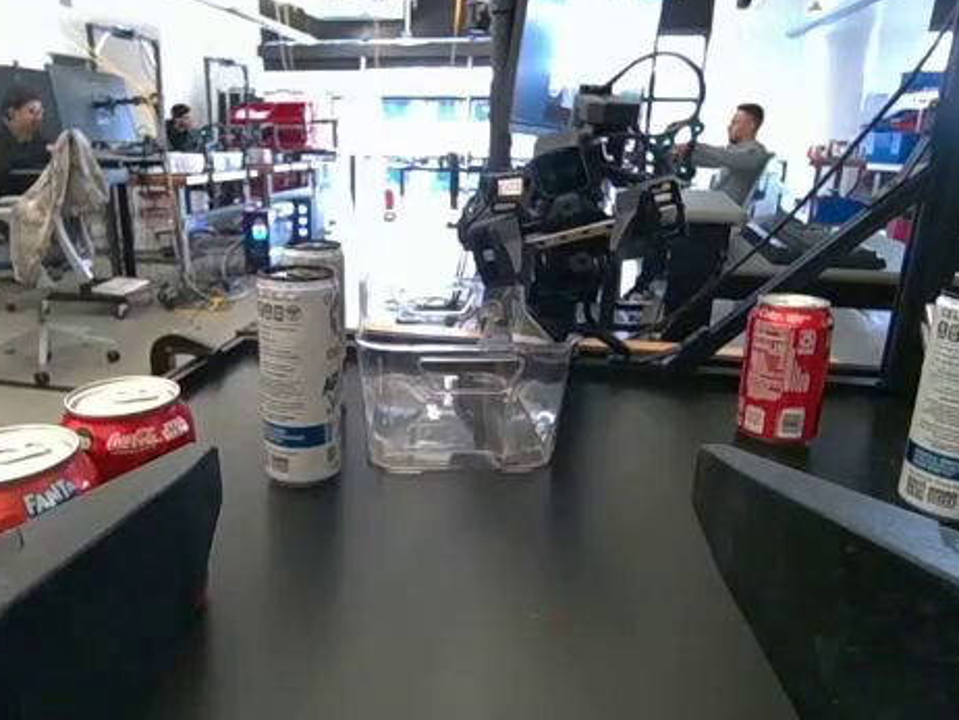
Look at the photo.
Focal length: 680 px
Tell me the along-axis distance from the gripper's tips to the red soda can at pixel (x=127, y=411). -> 196 mm forward.
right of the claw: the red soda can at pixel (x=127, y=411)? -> no
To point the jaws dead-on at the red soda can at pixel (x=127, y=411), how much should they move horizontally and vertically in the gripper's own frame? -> 148 mm left, 81 mm down.
